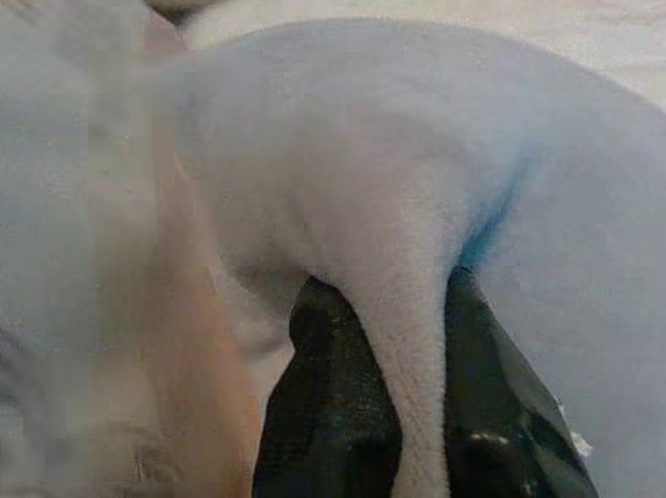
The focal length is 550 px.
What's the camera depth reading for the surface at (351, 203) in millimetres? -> 79 millimeters.
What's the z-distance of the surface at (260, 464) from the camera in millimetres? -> 61 millimeters.
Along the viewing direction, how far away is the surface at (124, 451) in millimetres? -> 215 millimeters.
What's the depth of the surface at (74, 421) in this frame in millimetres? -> 205 millimeters.
